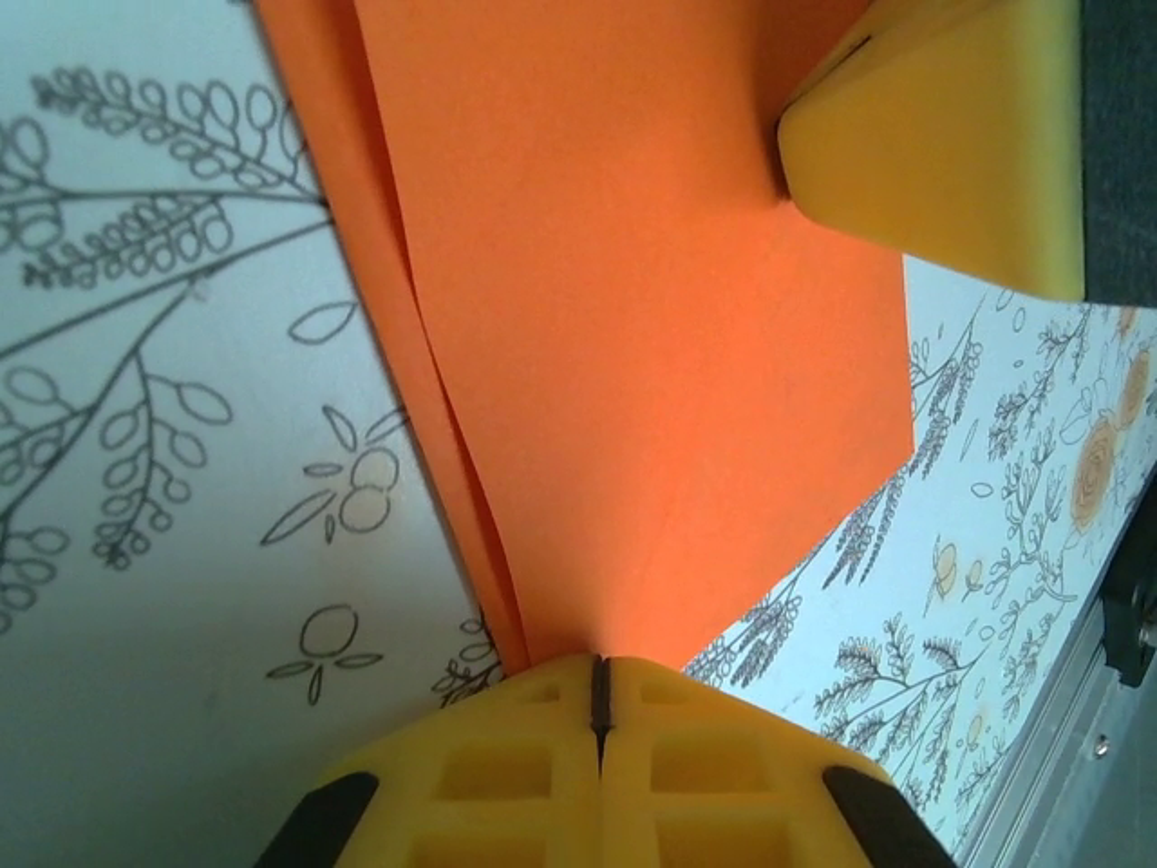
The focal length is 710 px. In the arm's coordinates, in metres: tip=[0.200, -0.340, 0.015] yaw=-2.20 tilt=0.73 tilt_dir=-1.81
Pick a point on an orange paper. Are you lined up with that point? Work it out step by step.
Orange paper: at (664, 362)
Spot straight below the gripper: (587, 686)
Gap right in the picture ≈ 0.012 m
Gap up in the picture ≈ 0.043 m
Picture right, in the arm's axes = (cos(yaw), sin(yaw)) = (cos(-2.20), sin(-2.20)) = (-0.589, -0.808)
Picture up, in the arm's axes = (-sin(yaw), cos(yaw)) = (0.808, -0.589)
Move = gap right × picture right + gap up × picture up = 0.012 × (-0.589, -0.808) + 0.043 × (0.808, -0.589) = (0.028, -0.035) m
Target = tip + move = (0.200, -0.340) + (0.028, -0.035) = (0.228, -0.375) m
Distance to move = √(0.028² + (-0.035)²) = 0.045 m
Lined up (within 0.02 m)? 0.045 ≥ 0.02, so no
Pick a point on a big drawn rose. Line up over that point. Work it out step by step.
Big drawn rose: at (1094, 469)
Spot straight below the gripper: (587, 686)
Gap right in the picture ≈ 0.219 m
Gap up in the picture ≈ -0.007 m (as if seen from straight overhead; perspective puts the point's pixel above the landing spot)
Picture right, in the arm's axes = (cos(yaw), sin(yaw)) = (cos(-2.20), sin(-2.20)) = (-0.589, -0.808)
Picture up, in the arm's axes = (-sin(yaw), cos(yaw)) = (0.808, -0.589)
Move = gap right × picture right + gap up × picture up = 0.219 × (-0.589, -0.808) + (-0.007) × (0.808, -0.589) = (-0.135, -0.173) m
Target = tip + move = (0.200, -0.340) + (-0.135, -0.173) = (0.065, -0.513) m
Distance to move = √((-0.135)² + (-0.173)²) = 0.219 m
Lined up before moving (within 0.02 m)? 0.219 ≥ 0.02, so no
